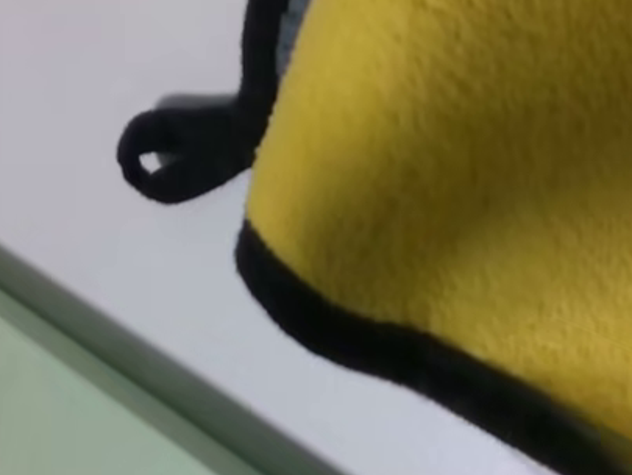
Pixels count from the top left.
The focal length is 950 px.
Question: Which one is deeper in the image, the spot at pixel (149, 324) or the spot at pixel (381, 427)?
Answer: The spot at pixel (149, 324).

Question: Depth reading at the spot at pixel (330, 430), in metres?
Answer: Around 0.224 meters.

Question: Determine the distance from the spot at pixel (330, 430) to the spot at pixel (64, 27). Use metres.
Answer: Around 0.120 meters.

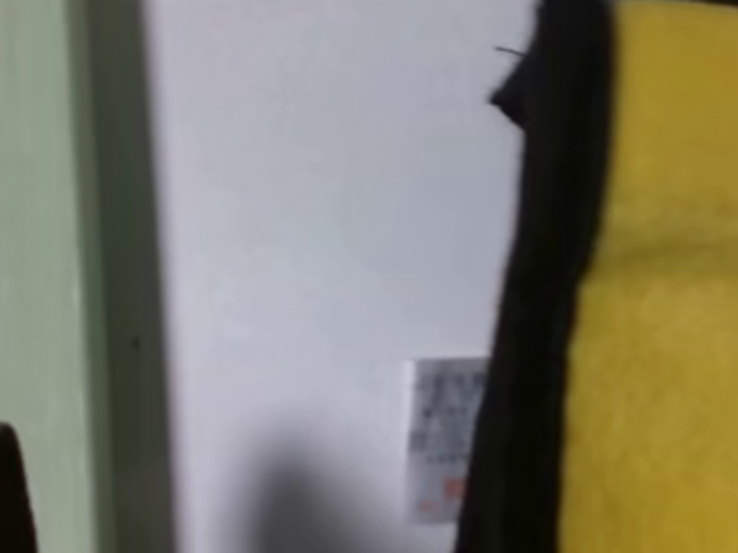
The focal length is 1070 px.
Question: Depth reading at the small white label located at (448, 441), in metres?
Answer: Around 0.176 meters.

Question: Determine the distance from the spot at pixel (300, 157) to the small white label located at (448, 441). Use metres.
Answer: Around 0.054 meters.

